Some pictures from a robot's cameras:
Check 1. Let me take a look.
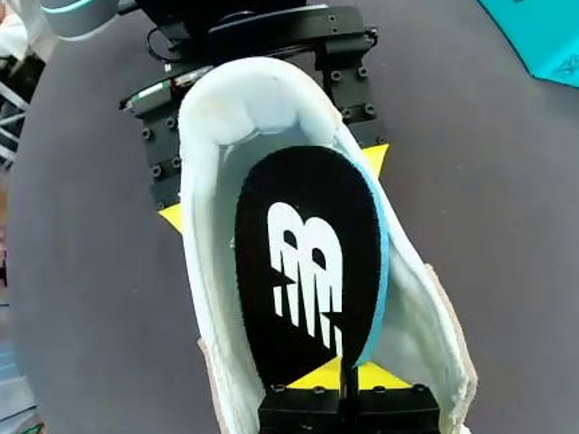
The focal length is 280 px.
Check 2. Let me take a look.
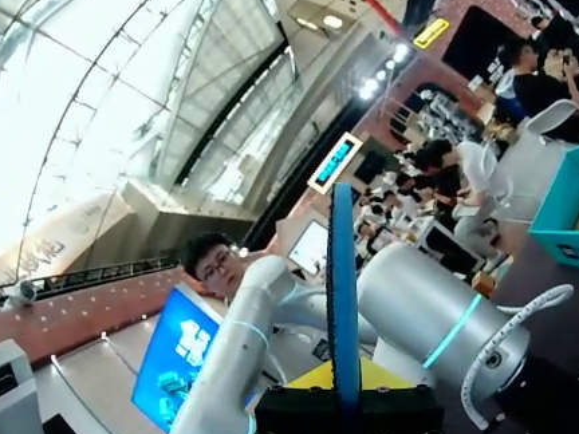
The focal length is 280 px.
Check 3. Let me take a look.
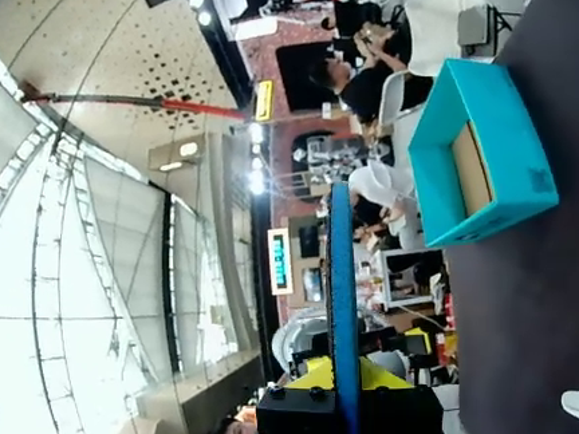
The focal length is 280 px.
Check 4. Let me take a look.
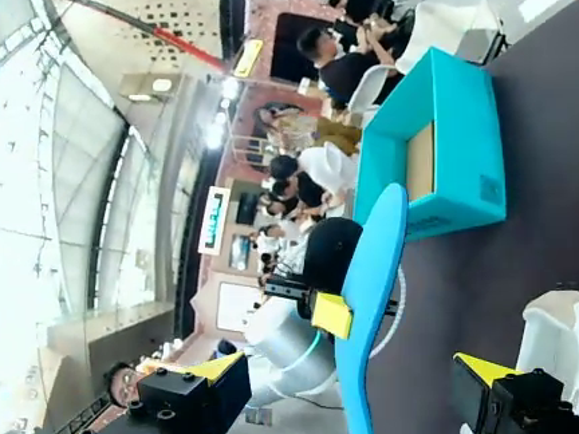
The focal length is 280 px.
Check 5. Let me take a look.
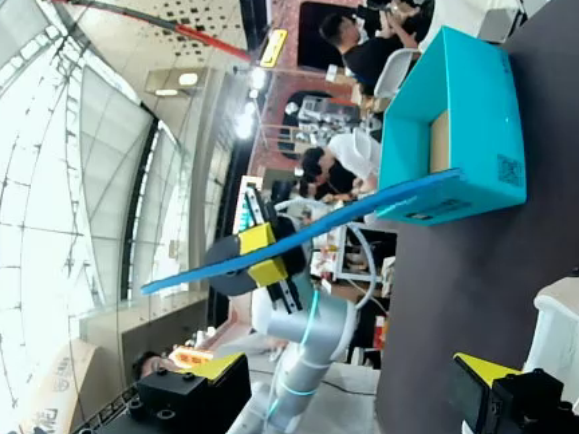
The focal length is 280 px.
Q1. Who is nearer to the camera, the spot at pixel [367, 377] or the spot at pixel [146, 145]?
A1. The spot at pixel [367, 377]

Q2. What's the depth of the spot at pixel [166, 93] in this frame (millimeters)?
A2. 5749 mm

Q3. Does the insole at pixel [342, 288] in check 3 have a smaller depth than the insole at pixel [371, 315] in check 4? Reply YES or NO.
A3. YES

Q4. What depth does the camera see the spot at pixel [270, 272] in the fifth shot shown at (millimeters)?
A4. 211 mm

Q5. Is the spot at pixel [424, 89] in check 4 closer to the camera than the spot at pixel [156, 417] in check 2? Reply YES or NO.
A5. YES

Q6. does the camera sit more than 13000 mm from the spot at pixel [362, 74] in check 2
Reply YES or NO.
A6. NO

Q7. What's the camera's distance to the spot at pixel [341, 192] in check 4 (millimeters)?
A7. 2255 mm

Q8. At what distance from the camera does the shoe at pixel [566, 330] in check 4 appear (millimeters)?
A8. 128 mm

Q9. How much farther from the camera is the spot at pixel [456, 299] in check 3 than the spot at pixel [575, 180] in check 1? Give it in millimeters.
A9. 609 mm

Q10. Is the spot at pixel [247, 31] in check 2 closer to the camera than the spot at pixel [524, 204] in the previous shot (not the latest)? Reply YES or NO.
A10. NO

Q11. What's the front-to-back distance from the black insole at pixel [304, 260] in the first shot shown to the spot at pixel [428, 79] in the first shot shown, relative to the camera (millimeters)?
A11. 102 mm

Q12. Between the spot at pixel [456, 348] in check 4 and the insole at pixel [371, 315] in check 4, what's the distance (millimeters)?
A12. 374 mm

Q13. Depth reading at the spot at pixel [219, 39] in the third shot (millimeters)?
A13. 5284 mm

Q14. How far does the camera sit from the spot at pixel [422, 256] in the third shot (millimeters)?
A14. 2479 mm

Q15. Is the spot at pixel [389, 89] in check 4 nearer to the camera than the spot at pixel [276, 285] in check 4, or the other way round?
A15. The spot at pixel [276, 285] in check 4

